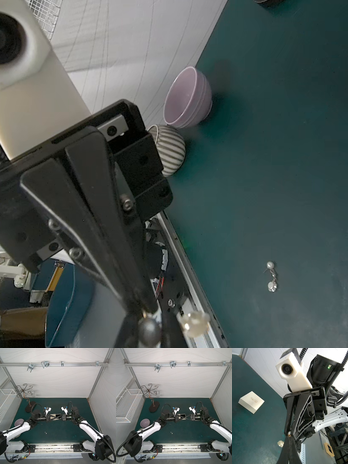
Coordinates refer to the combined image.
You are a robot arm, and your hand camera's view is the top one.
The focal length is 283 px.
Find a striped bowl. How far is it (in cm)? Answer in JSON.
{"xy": [169, 147], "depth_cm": 53.9}
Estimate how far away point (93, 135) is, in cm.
13.1
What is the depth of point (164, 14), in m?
0.60
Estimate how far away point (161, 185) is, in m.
0.17
